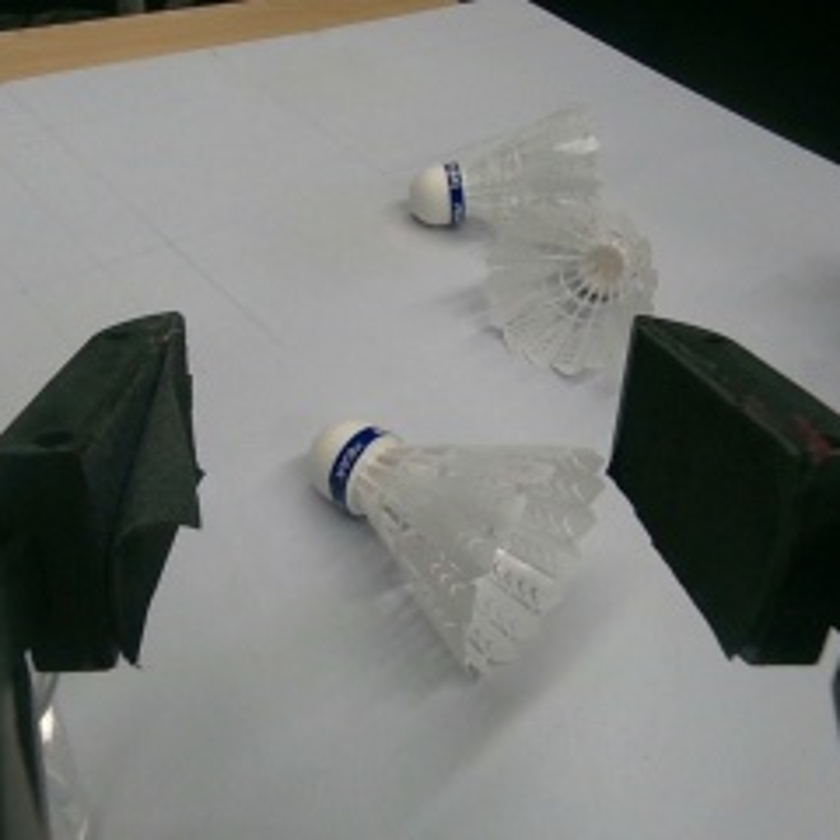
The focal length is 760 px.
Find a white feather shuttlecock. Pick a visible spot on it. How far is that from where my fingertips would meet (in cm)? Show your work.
Where the fingertips would meet: at (402, 388), depth ≈ 10.8 cm
White feather shuttlecock: at (572, 271), depth ≈ 31.9 cm
Ahead = object depth - fingertip depth = 31.9 - 10.8 = 21.1 cm
Right of the fingertips ≈ 8.1 cm
Down from the fingertips ≈ -5.8 cm
Distance = √(ahead² + right² + down²) = √(21.1² + 8.1² + (-5.8)²) = 23.3 cm
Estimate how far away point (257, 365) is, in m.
0.266
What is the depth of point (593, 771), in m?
0.188
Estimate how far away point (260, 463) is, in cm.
23.7
